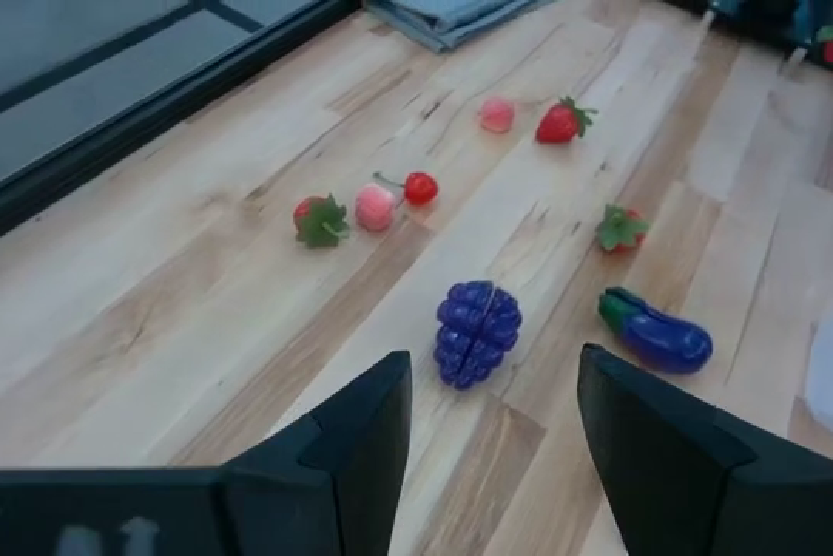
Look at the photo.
If some code reports x(the eggplant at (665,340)) > x(the roundish purple fruit at (480,317)) for this photo, which way across the image, left or right, does its x-axis run?
=> Right.
Would cropping away the right half of the photo leave the eggplant in it?
=> No.
If you read the photo like a line of Hebrew text, does the red strawberry at (566,121) come after or before the middle?
=> Before.
Rejecting the object shown lower in the frame, which of the red strawberry at (566,121) or the roundish purple fruit at (480,317) would be chosen?
=> The red strawberry.
Is it false that the roundish purple fruit at (480,317) is closer to the camera than the red strawberry at (566,121)?
=> No.
